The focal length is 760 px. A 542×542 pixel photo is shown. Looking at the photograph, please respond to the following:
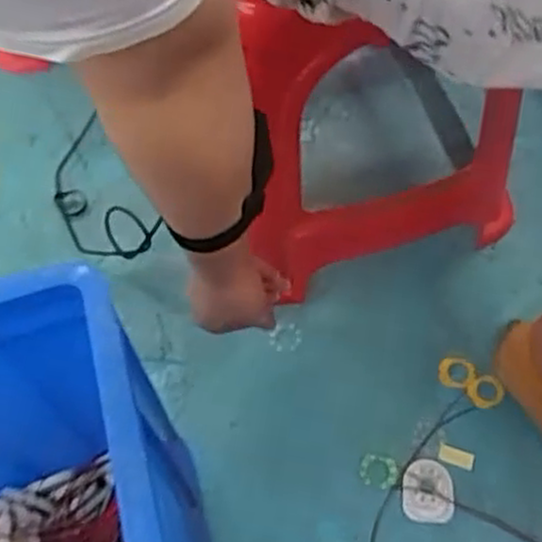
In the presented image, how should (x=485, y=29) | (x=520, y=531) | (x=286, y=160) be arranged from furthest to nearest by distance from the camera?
(x=520, y=531), (x=286, y=160), (x=485, y=29)

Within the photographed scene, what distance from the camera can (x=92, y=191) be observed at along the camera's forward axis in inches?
37.46

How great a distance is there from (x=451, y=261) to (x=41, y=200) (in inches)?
20.16

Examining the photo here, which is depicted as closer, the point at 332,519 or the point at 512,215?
the point at 332,519

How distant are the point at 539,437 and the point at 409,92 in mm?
472

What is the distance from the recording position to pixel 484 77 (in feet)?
1.58

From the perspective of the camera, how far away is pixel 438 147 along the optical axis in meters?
0.98

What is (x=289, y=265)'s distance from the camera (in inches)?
31.47

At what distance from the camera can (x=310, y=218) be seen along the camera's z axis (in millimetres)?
758

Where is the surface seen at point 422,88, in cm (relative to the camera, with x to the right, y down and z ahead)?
(20.6, -24.7, 99.3)

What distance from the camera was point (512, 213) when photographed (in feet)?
2.94

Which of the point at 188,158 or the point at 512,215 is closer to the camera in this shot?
the point at 188,158

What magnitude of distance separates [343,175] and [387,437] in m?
0.37

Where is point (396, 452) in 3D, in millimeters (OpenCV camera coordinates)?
(129, 184, 791)

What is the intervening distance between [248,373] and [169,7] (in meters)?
0.57

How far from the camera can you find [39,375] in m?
0.54

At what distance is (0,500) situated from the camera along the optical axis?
29.41 inches

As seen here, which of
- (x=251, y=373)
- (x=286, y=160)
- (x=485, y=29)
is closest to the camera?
(x=485, y=29)

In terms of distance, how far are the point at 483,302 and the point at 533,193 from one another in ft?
0.52

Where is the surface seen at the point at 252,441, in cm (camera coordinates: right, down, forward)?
(-1.8, 17.5, 80.9)

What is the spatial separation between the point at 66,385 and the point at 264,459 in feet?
1.00

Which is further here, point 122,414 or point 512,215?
point 512,215

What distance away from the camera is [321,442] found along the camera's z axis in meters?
0.80
